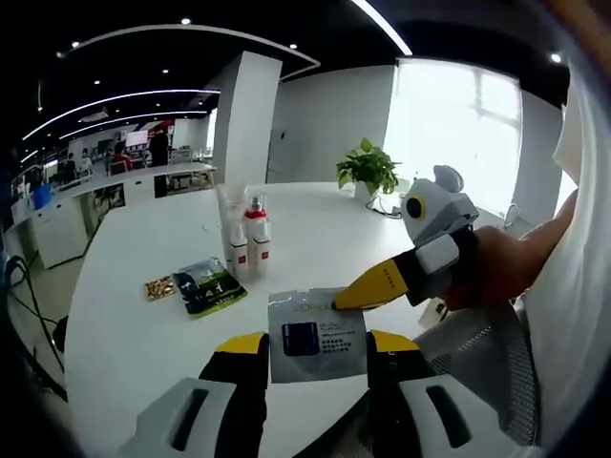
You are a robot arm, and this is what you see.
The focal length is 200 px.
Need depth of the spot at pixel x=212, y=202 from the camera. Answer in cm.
About 79.2 cm

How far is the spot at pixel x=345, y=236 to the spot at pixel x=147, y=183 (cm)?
About 218.6 cm

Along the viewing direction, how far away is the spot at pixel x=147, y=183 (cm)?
About 154.7 cm

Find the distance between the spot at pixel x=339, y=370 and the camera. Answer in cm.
About 9.6 cm

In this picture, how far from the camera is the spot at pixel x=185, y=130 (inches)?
About 176.5 in

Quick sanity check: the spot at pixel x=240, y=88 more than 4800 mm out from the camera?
No

